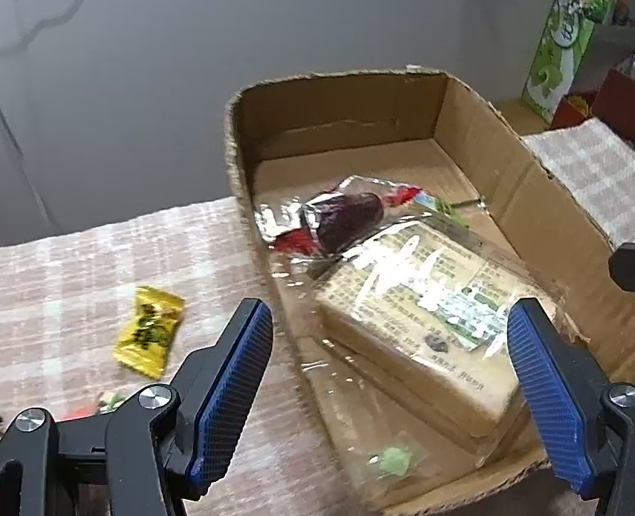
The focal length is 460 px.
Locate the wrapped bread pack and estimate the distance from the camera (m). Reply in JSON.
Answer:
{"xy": [437, 326], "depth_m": 0.199}

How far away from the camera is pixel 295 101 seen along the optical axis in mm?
292

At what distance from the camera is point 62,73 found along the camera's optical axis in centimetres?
52.7

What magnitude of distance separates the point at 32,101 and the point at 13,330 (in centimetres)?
47.2

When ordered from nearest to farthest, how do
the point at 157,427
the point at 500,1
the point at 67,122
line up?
the point at 157,427 → the point at 67,122 → the point at 500,1

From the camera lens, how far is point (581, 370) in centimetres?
8.2

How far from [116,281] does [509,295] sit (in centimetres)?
21.6

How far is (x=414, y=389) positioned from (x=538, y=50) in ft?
2.71

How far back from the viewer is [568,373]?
0.265ft

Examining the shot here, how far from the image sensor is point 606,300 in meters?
0.21

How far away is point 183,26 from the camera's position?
1.773 feet

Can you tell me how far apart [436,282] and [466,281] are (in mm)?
16

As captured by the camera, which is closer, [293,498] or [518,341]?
[518,341]

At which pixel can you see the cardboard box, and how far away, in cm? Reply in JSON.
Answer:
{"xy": [532, 211], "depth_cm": 25.5}

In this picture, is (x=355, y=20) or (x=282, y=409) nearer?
(x=282, y=409)

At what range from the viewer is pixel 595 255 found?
212 millimetres

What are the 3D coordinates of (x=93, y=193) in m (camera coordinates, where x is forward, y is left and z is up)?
(0.694, 0.376, 0.093)

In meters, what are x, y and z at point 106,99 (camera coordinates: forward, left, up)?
(0.583, 0.313, 0.214)

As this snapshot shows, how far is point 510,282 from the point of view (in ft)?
0.71
